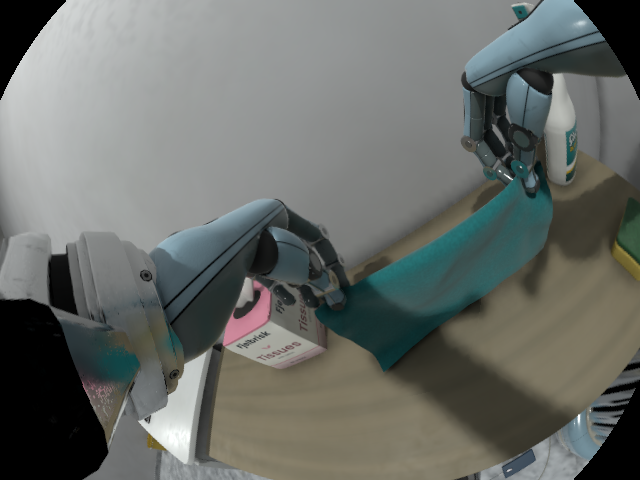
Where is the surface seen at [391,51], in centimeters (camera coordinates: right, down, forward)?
(9.0, -23.8, 17.9)

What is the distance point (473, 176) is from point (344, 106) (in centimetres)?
25.0

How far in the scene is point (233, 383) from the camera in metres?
0.377

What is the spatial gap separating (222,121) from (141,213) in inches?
9.66

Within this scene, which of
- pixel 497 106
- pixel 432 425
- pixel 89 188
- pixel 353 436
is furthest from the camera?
pixel 89 188

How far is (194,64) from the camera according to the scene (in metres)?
0.171

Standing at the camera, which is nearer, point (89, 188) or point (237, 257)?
point (237, 257)

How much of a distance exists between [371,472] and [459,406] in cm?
12.8

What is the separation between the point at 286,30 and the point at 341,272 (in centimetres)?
29.2

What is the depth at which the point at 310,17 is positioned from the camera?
15.1 centimetres

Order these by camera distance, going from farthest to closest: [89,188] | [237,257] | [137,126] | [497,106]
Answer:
[89,188] → [137,126] → [497,106] → [237,257]

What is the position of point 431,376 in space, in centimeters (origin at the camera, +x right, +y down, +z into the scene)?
(12.8, 15.6, 18.2)

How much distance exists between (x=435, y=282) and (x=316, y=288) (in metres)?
0.107

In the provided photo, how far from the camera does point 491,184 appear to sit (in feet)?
0.904

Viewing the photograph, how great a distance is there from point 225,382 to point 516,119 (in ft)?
2.084

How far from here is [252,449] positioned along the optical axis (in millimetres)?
226

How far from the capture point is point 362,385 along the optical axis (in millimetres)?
228

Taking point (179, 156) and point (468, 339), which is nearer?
point (468, 339)

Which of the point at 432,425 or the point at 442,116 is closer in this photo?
the point at 432,425

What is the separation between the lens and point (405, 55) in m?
0.181

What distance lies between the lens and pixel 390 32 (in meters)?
0.162

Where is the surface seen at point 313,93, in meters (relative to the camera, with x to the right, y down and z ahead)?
(-0.008, -0.181, 0.217)

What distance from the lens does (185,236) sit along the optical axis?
6.6 centimetres
